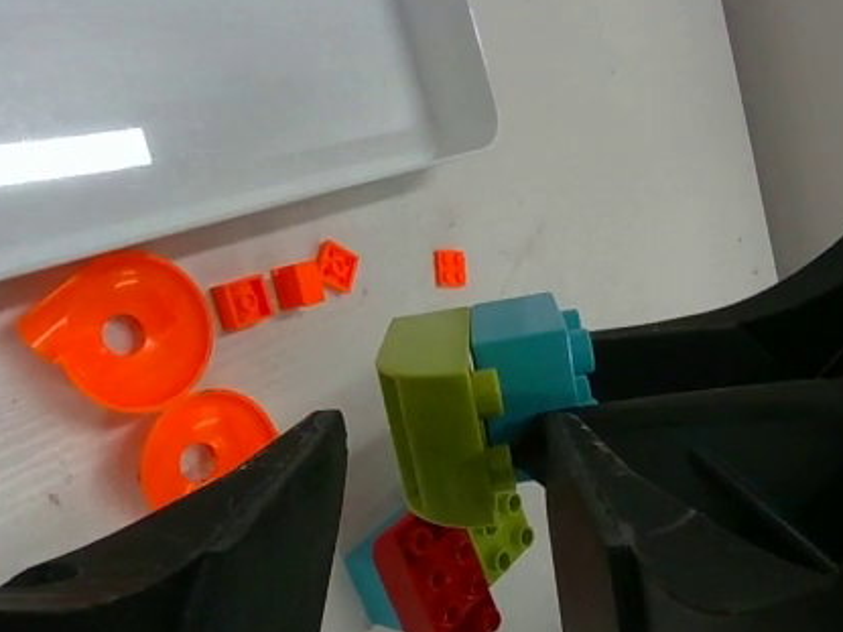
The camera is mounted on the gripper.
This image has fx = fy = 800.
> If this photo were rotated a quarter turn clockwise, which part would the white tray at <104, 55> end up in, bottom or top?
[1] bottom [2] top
2
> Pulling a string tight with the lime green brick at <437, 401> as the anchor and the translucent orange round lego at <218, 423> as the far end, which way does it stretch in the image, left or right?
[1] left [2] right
1
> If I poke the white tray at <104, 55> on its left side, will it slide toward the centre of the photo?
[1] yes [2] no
1
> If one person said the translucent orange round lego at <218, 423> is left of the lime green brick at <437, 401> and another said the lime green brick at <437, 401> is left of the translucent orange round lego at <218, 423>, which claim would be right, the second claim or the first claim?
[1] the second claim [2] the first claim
2
